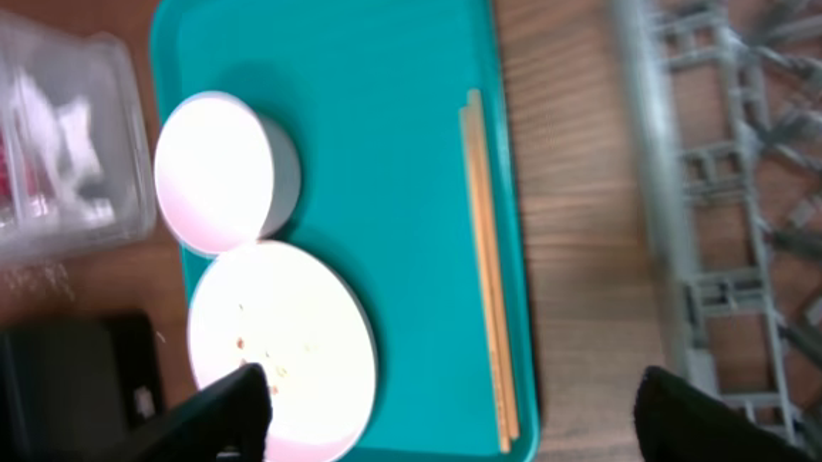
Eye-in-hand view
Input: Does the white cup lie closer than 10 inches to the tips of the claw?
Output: no
